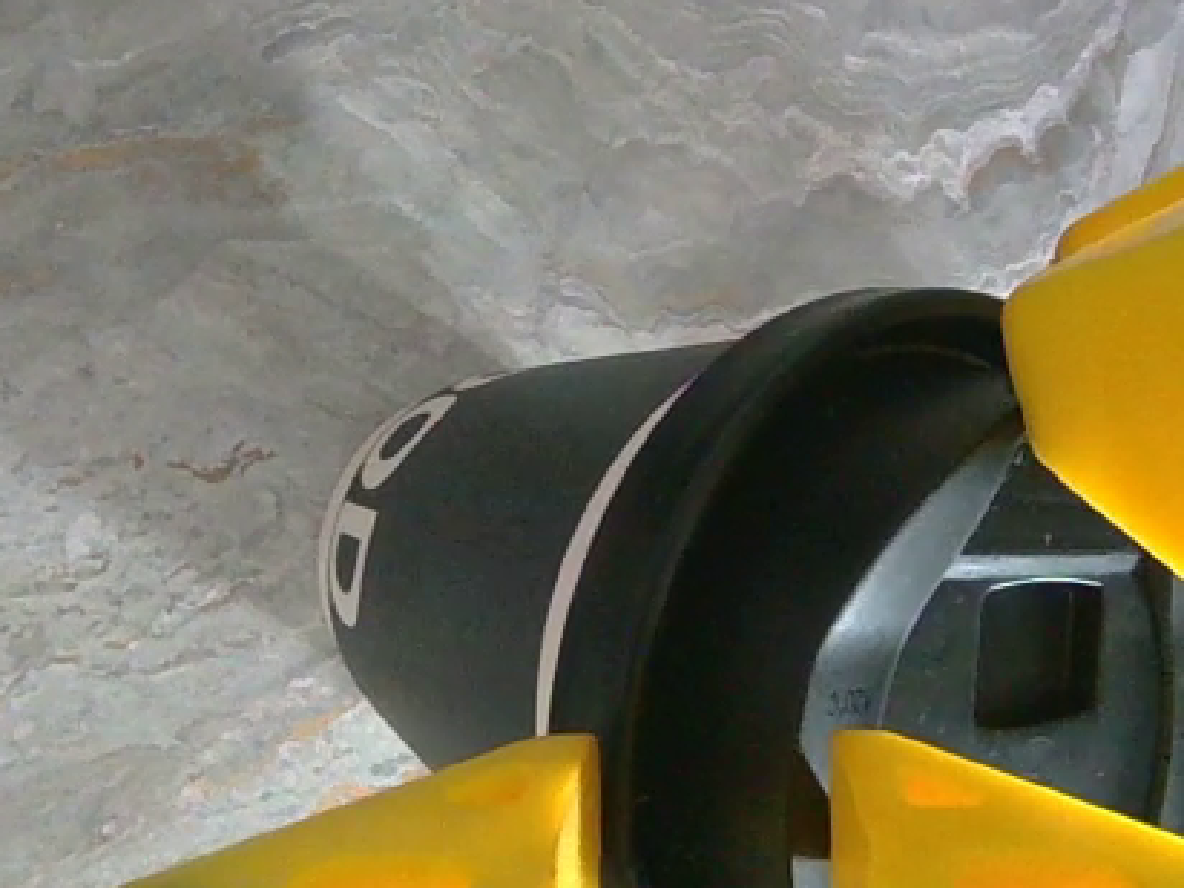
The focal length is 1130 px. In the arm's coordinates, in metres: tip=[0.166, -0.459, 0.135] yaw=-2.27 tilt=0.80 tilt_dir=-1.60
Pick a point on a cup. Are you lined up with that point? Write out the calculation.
Cup: at (478, 561)
Going straight down, the gripper lands at: (678, 786)
Offset right in the picture ≈ 0.003 m
Offset up in the picture ≈ 0.015 m
Picture right, in the arm's axes = (cos(yaw), sin(yaw)) = (cos(-2.27), sin(-2.27)) = (-0.644, -0.765)
Picture up, in the arm's axes = (-sin(yaw), cos(yaw)) = (0.765, -0.644)
Move = offset right × picture right + offset up × picture up = 0.003 × (-0.644, -0.765) + 0.015 × (0.765, -0.644) = (0.010, -0.012) m
Goal = tip + move = (0.166, -0.459) + (0.010, -0.012) = (0.176, -0.471) m
Length of the move = √(0.010² + (-0.012)²) = 0.016 m
Lined up (within 0.02 m)? 0.016 < 0.02, so yes
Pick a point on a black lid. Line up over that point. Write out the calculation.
Black lid: at (722, 518)
Going straight down, the gripper lands at: (678, 786)
Offset right in the picture ≈ 0.008 m
Offset up in the picture ≈ 0.022 m
Picture right, in the arm's axes = (cos(yaw), sin(yaw)) = (cos(-2.27), sin(-2.27)) = (-0.644, -0.765)
Picture up, in the arm's axes = (-sin(yaw), cos(yaw)) = (0.765, -0.644)
Move = offset right × picture right + offset up × picture up = 0.008 × (-0.644, -0.765) + 0.022 × (0.765, -0.644) = (0.012, -0.020) m
Goal = tip + move = (0.166, -0.459) + (0.012, -0.020) = (0.178, -0.479) m
Length of the move = √(0.012² + (-0.020)²) = 0.023 m
Lined up before moving (within 0.02 m)? 0.023 ≥ 0.02, so no
